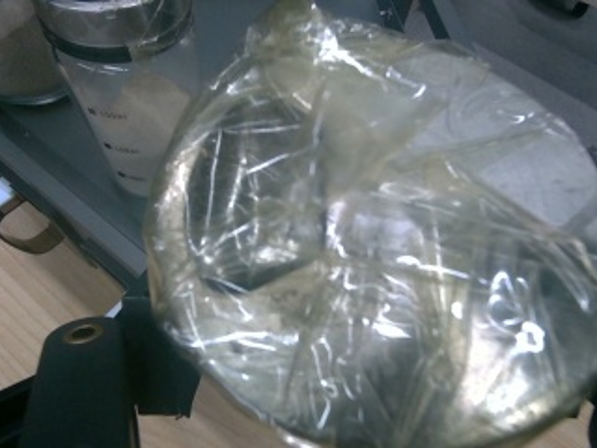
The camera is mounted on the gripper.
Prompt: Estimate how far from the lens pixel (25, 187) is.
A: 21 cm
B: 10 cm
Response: A

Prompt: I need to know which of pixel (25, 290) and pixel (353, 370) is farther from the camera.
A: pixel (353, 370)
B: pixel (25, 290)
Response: B

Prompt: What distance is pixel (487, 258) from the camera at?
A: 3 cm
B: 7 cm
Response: B

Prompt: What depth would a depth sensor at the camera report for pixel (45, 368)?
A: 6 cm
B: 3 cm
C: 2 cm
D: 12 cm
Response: A

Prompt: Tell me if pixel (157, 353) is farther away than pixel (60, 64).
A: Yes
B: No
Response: B

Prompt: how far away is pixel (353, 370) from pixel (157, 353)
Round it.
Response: 4 cm

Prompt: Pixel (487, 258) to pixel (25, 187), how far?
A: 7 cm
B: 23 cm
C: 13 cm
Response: B

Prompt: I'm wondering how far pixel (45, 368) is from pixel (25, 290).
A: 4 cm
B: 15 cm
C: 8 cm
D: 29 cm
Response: D

